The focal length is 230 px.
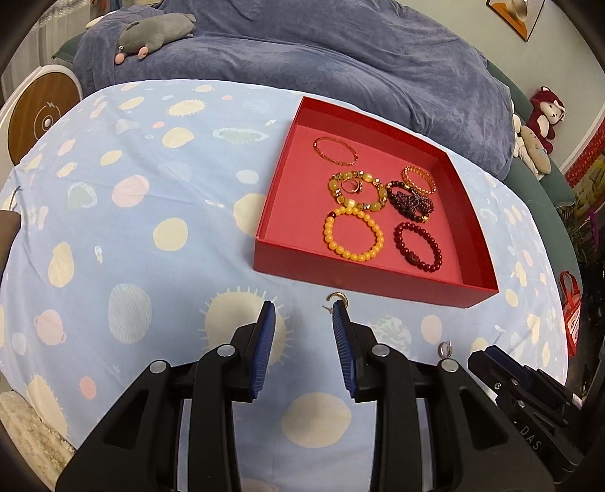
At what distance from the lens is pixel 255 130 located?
283mm

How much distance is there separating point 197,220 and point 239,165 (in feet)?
0.28

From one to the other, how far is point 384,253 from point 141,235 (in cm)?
23.2

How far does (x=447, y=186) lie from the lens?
0.29m

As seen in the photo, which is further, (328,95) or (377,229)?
(328,95)

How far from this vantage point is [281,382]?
145mm

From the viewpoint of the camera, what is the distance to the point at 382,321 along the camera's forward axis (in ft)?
0.61

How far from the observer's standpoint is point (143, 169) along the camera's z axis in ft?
0.68

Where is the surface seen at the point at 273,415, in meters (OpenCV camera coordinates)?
(-0.020, 0.118, 0.130)

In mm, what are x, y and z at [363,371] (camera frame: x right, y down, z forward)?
(21, 44, 72)

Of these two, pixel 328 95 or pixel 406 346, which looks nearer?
pixel 406 346

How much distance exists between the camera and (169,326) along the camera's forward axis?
144 mm

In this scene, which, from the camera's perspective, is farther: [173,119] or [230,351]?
[173,119]

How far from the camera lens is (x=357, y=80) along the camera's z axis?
68.8 centimetres

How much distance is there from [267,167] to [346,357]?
21.8 centimetres

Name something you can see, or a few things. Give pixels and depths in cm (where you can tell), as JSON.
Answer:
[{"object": "blue blanket-covered couch", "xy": [340, 56], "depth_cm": 77.6}, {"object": "yellow bead bracelet", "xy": [353, 235]}, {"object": "grey plush toy", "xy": [155, 34]}, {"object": "dark red bead bracelet", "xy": [418, 246]}, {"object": "red tray", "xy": [351, 273], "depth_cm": 16.4}]

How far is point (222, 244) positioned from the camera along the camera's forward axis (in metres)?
0.19

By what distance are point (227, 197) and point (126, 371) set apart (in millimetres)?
180
